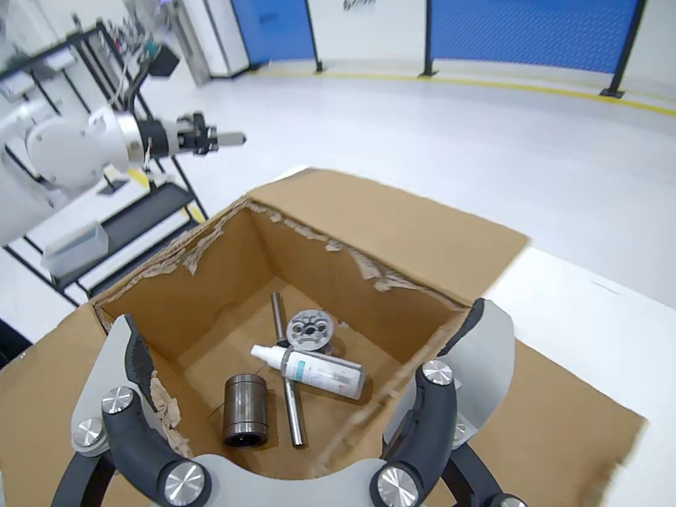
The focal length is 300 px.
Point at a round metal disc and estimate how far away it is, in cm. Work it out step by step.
Position in the image: (309, 329)
Endpoints: (286, 328), (333, 333)
Apparent span = √((333 - 286)² + (333 - 328)²) = 47 px
Physical span ≈ 6.0 cm
Depth = focal length × physical span / apparent span = 300 × 6.0 / 47 = 38.3 cm
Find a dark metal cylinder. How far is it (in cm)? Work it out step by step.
Position in the image: (244, 411)
Endpoints: (245, 374), (245, 447)
Apparent span = 447 - 374 = 73 px
Physical span ≈ 8.3 cm
Depth = focal length × physical span / apparent span = 300 × 8.3 / 73 = 34.1 cm
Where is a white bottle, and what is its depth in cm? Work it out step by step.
Position in the image: (319, 371)
Endpoints: (302, 383), (312, 352)
Apparent span = √((312 - 302)² + (383 - 352)²) = 33 px
Physical span ≈ 3.8 cm
Depth = focal length × physical span / apparent span = 300 × 3.8 / 33 = 34.5 cm
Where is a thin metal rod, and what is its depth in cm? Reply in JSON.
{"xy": [293, 412], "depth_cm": 33.8}
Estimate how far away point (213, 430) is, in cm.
34.2
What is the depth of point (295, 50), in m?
3.539
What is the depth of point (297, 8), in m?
3.117
